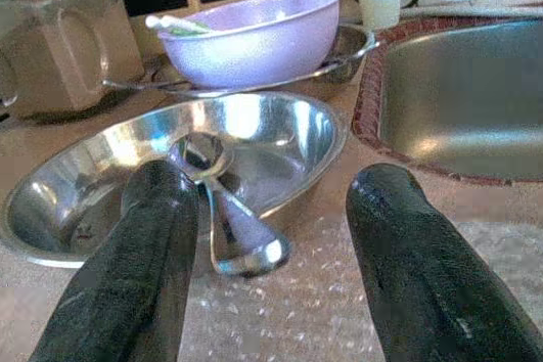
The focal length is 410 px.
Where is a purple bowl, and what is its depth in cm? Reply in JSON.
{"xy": [254, 35], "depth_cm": 26.5}
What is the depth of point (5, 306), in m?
0.173
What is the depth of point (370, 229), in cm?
8.9
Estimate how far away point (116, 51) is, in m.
0.388
